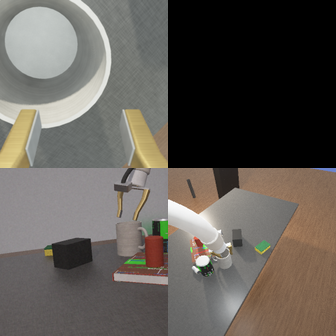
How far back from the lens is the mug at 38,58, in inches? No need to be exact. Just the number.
8
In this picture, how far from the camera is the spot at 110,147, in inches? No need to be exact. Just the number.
10
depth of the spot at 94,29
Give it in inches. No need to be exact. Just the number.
4
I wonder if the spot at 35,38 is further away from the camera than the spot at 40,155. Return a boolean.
False
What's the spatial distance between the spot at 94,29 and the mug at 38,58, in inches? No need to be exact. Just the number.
4
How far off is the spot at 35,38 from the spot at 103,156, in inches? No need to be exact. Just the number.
8
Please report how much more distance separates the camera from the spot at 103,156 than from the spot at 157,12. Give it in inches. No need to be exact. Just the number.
2
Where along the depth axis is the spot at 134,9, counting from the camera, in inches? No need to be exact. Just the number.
8
